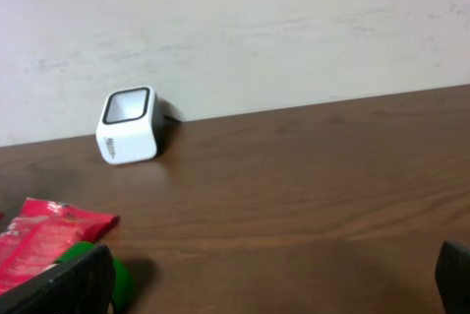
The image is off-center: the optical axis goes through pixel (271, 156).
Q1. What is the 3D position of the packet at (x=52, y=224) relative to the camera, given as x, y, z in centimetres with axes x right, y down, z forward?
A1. (-23.6, 7.4, 34.1)

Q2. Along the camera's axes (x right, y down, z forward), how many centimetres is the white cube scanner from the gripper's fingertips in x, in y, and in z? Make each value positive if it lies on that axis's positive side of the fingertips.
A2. (-21.5, -6.9, 38.7)

